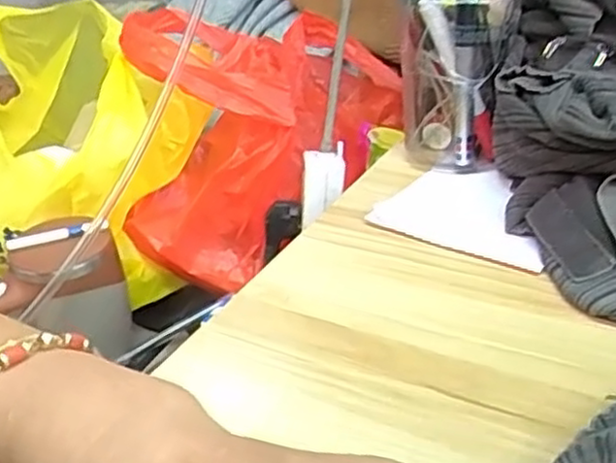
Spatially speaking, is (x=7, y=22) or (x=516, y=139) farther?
(x=7, y=22)

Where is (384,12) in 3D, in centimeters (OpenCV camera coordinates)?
(9.2, -26.5, 89.6)

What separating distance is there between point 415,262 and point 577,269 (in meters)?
0.100

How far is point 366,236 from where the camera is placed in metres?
0.519

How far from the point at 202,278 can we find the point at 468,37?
1.045ft

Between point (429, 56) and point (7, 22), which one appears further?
point (7, 22)

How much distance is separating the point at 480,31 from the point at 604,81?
0.106 meters

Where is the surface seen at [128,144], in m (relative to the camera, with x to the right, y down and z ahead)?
(-0.160, -0.078, 0.649)

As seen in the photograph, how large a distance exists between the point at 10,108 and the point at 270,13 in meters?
0.352

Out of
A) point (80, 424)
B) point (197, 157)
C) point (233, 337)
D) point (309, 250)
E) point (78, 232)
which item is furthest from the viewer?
point (197, 157)

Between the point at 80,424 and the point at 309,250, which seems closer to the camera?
the point at 80,424

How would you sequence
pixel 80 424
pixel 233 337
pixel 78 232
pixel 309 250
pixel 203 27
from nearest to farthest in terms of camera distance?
pixel 80 424 < pixel 233 337 < pixel 309 250 < pixel 78 232 < pixel 203 27

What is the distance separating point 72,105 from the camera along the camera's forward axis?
34.60 inches

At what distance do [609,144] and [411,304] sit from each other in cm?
15.6

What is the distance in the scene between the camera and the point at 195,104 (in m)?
0.662

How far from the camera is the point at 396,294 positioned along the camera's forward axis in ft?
1.502

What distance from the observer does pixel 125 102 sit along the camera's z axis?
0.653 meters

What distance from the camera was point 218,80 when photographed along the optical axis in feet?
2.017

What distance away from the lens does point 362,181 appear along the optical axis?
1.940 feet

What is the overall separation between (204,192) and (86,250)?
0.390 feet

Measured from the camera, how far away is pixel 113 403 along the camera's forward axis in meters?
0.210

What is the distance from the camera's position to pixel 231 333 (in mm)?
428

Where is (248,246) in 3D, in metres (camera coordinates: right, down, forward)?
(-0.055, 0.013, 0.674)
